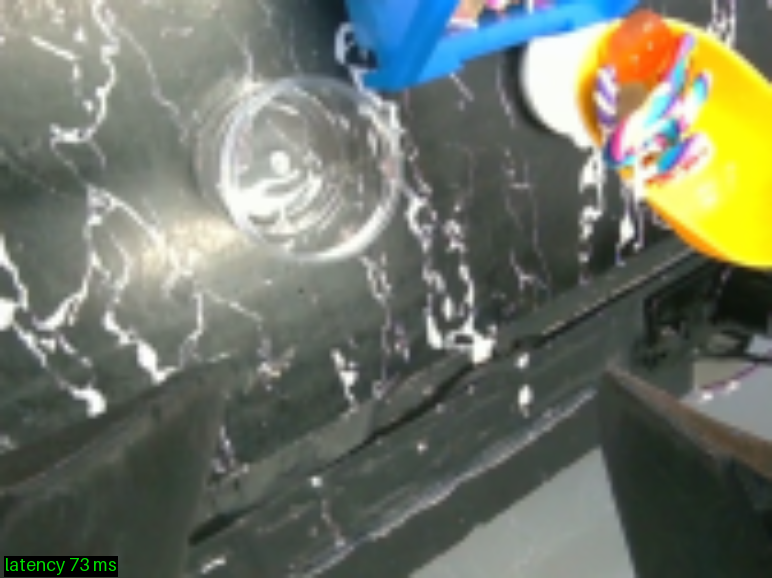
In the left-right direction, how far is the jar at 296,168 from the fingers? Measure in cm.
Left: 6.1 centimetres.
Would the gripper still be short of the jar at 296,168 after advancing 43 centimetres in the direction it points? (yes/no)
No.
